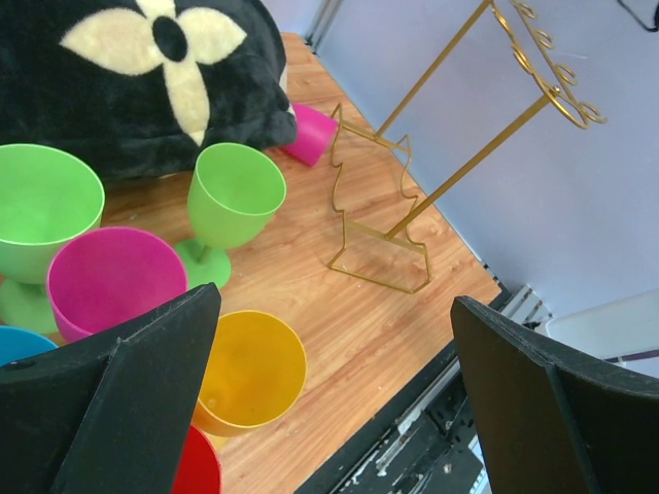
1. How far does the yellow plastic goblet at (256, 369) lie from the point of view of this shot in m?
~0.340 meters.
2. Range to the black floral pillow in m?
~0.341 meters.
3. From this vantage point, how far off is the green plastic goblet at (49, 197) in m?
~0.319 meters.
